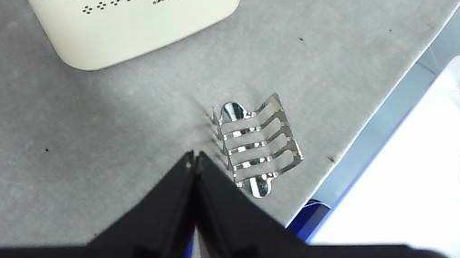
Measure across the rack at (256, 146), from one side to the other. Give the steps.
Physical size ≈ 9.4 cm
Opposite edges: (242, 106), (272, 180)
Size in the image = sqrt((272 - 242)^2 + (180 - 106)^2) = 80 px
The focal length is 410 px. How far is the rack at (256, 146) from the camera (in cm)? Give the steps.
Depth = focal length * physical size / size in the image = 410 * 9.4 / 80 = 48.2 cm
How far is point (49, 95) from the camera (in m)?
0.504
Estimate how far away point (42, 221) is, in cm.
44.7
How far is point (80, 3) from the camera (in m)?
0.373
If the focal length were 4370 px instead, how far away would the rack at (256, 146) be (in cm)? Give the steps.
Depth = focal length * physical size / size in the image = 4370 * 9.4 / 80 = 513.5 cm
